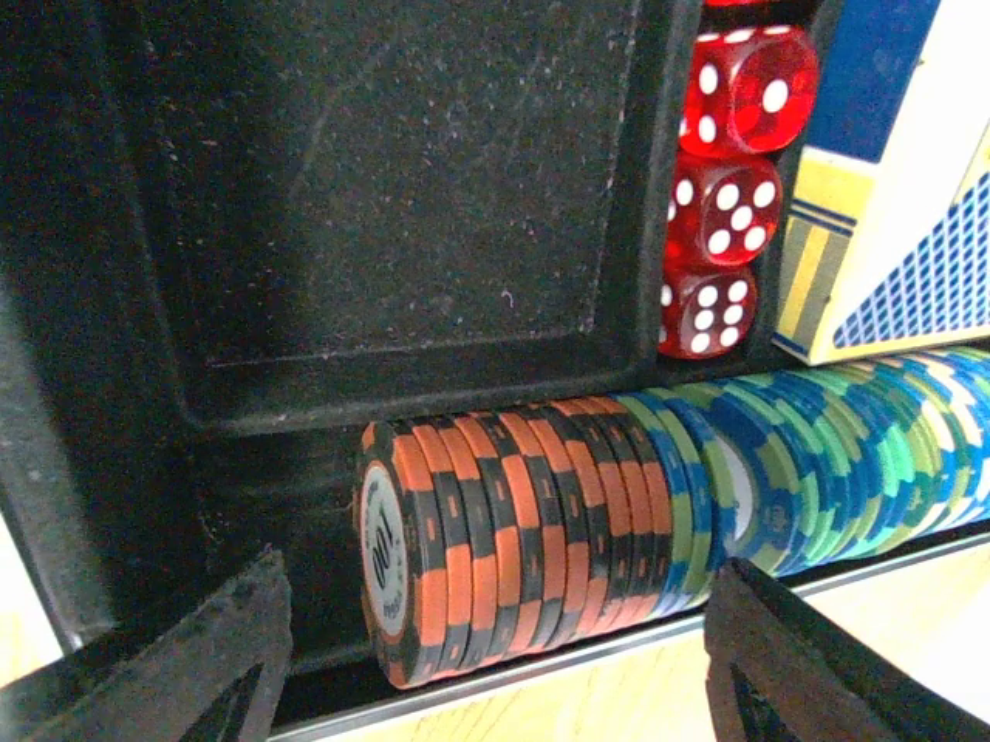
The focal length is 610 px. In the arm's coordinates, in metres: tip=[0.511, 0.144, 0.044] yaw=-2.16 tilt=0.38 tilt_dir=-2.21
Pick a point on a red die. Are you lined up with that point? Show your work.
Red die: at (754, 76)
Spot straight below the gripper: (503, 574)
Offset right in the picture ≈ 0.048 m
Offset up in the picture ≈ 0.069 m
Picture right, in the arm's axes = (cos(yaw), sin(yaw)) = (cos(-2.16), sin(-2.16)) = (-0.556, -0.831)
Picture up, in the arm's axes = (-sin(yaw), cos(yaw)) = (0.831, -0.556)
Move = offset right × picture right + offset up × picture up = 0.048 × (-0.556, -0.831) + 0.069 × (0.831, -0.556) = (0.031, -0.078) m
New position = tip + move = (0.511, 0.144) + (0.031, -0.078) = (0.542, 0.066) m
Distance to move = √(0.031² + (-0.078)²) = 0.084 m
Lined up (within 0.02 m)? 0.084 ≥ 0.02, so no
